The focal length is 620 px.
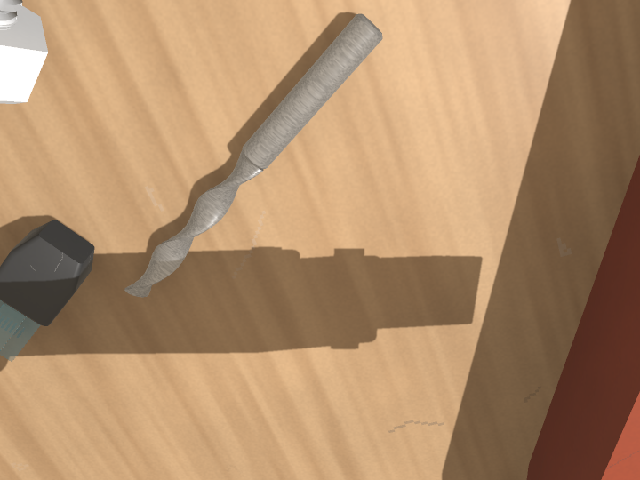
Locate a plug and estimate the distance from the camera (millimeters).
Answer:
(39,282), 123 millimeters

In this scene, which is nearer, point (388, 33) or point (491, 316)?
point (388, 33)

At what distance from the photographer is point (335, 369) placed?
14.4 cm

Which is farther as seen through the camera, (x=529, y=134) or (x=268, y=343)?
(x=268, y=343)

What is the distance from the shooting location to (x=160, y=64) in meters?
0.114

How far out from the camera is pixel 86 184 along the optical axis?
0.126 meters

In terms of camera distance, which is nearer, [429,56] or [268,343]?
[429,56]

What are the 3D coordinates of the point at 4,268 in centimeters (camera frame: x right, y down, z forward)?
(-6.2, 0.6, 12.2)

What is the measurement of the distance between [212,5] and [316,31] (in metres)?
0.019

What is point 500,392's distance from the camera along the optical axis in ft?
0.476

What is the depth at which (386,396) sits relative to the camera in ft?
0.482

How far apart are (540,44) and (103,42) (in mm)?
78

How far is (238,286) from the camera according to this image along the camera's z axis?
0.443 ft

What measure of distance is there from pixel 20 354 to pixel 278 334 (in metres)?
0.061

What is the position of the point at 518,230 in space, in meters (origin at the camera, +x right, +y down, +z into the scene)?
(0.040, -0.002, 0.126)

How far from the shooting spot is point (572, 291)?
132 mm

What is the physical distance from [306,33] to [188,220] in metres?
0.044

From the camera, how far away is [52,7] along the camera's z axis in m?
0.110
